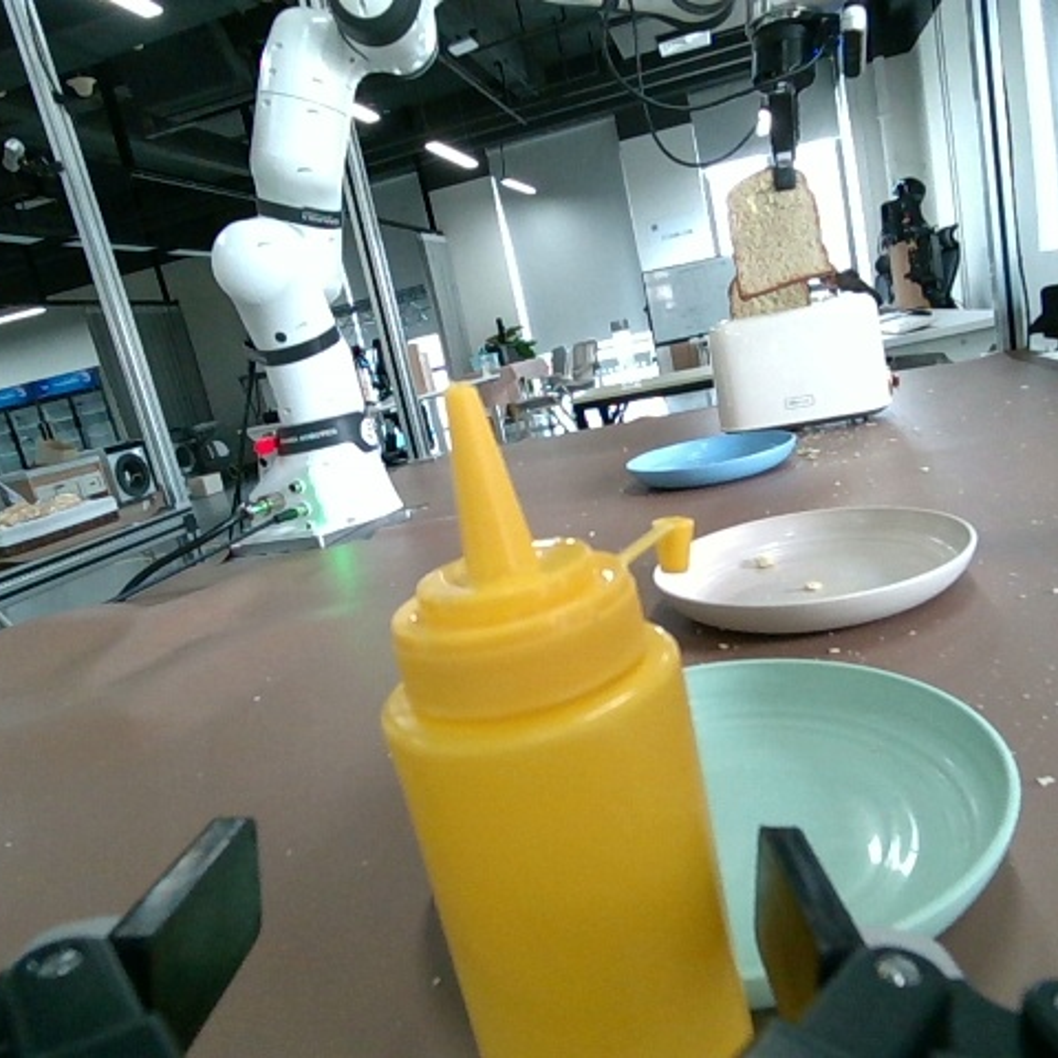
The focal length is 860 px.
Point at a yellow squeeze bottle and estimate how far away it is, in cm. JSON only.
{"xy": [538, 728], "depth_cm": 11.3}
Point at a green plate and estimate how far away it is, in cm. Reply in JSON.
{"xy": [902, 787], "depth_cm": 30.1}
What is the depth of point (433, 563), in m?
0.85
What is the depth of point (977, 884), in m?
0.22
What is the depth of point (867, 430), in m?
1.06
